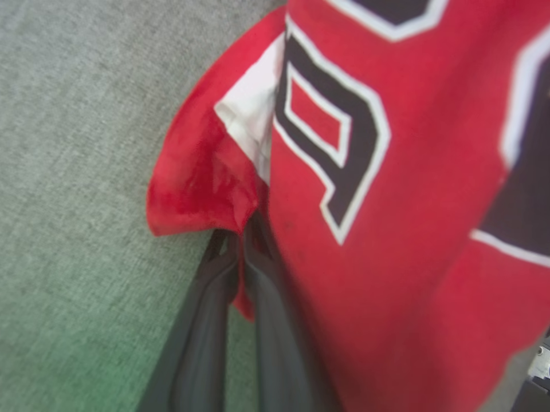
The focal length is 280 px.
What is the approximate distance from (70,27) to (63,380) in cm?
10.8

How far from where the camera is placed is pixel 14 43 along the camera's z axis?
74 mm

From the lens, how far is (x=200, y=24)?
81 millimetres

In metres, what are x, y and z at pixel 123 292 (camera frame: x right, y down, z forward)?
(-0.045, 0.026, 0.081)

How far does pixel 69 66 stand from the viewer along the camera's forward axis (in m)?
0.076

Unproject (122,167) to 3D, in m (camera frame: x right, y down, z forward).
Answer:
(-0.045, -0.011, 0.079)

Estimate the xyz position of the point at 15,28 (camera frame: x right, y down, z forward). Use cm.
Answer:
(-7.9, -5.4, 7.4)

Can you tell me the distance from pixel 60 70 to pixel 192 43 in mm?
40

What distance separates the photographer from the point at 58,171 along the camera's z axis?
7.7 centimetres

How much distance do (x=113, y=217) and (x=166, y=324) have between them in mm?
36

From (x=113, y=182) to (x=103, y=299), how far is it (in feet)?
0.116

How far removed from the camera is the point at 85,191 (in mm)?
78

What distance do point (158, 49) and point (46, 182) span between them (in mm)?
52

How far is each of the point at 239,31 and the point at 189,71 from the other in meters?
0.020

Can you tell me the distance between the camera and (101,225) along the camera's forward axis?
0.079m

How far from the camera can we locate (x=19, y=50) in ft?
0.244

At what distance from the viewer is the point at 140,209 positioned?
0.080 m

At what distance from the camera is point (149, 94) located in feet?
0.260
